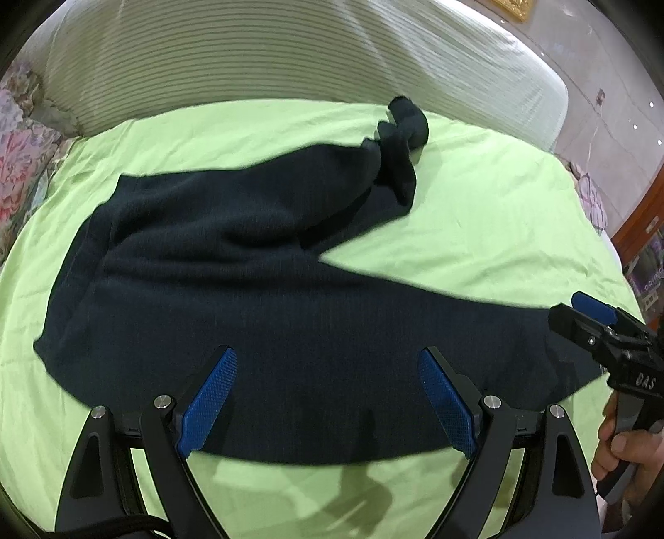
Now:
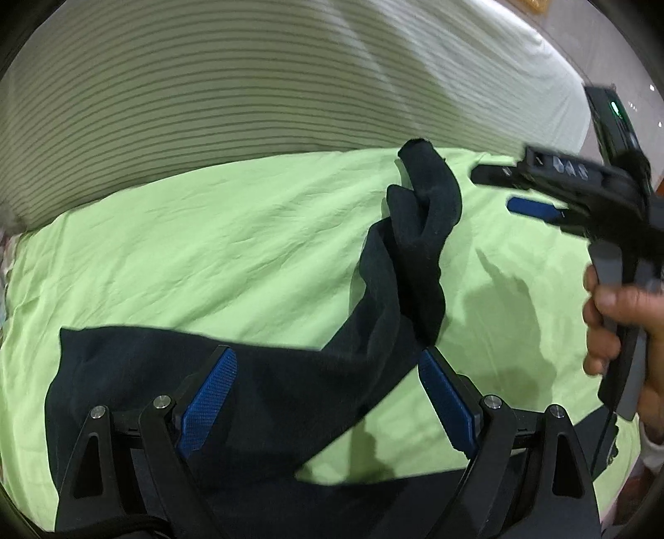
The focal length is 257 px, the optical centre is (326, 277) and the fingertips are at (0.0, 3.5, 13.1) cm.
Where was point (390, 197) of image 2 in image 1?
[380, 127]
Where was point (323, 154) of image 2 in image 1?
[335, 101]
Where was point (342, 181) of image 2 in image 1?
[346, 115]
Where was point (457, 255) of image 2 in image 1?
[429, 170]
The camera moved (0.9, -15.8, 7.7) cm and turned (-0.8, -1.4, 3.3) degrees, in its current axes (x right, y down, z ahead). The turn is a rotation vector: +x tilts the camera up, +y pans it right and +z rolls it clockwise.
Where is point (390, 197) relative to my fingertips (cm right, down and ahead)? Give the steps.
In image 1: (380, 127)
Lens distortion: too large to triangulate
Estimated depth ≈ 25.3 cm
Right of the camera ≈ 6.7 cm
Down from the camera ≈ -8.4 cm
Offset = (right, down, depth) - fingertips = (6.7, -8.4, 25.3) - (0.0, 3.5, 13.1) = (6.7, -11.9, 12.2) cm
Between the fingers? no
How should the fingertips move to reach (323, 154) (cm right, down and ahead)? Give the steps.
In image 1: (335, 101)
Lens distortion: too large to triangulate
Estimated depth ≈ 28.5 cm
Right of the camera ≈ -0.4 cm
Down from the camera ≈ -14.8 cm
Offset = (right, down, depth) - fingertips = (-0.4, -14.8, 28.5) - (0.0, 3.5, 13.1) = (-0.4, -18.3, 15.4) cm
Between the fingers? no
